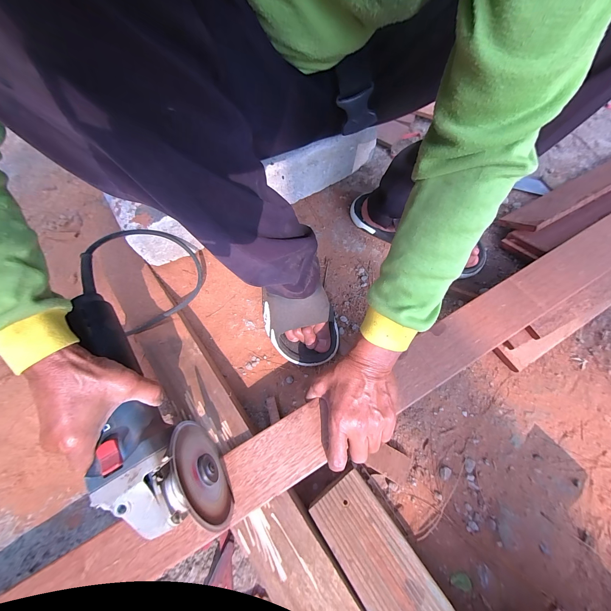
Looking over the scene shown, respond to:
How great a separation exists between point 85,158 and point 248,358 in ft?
1.05

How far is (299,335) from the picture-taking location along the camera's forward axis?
1.300 feet

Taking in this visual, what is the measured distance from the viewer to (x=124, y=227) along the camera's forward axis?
0.40 meters

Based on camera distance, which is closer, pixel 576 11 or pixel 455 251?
pixel 576 11

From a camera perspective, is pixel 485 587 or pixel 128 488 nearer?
pixel 128 488

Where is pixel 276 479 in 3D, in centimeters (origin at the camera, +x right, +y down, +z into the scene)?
(-3.3, 19.3, 28.9)

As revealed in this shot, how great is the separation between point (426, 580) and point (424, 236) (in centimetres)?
33.3

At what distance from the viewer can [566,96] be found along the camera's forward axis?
6.30 inches

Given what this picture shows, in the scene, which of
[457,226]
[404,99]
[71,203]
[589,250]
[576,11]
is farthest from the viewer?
[71,203]

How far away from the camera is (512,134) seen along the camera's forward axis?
170 mm

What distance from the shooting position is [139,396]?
0.856 feet

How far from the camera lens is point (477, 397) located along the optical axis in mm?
367

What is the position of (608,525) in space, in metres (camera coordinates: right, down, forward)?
(0.358, 0.260, 0.307)

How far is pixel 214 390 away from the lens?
34.5 cm

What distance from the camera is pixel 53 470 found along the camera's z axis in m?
0.35

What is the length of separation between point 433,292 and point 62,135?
0.28 metres

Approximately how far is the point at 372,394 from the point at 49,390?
11.92 inches

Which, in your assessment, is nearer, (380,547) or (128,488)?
(128,488)

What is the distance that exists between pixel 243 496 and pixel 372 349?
21.4 cm

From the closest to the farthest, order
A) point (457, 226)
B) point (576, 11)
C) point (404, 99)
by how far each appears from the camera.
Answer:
point (576, 11) → point (457, 226) → point (404, 99)

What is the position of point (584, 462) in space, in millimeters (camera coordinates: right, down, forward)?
(352, 198, 328)

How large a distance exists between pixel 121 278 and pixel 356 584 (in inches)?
20.05

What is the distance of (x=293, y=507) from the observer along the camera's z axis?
28.6 cm
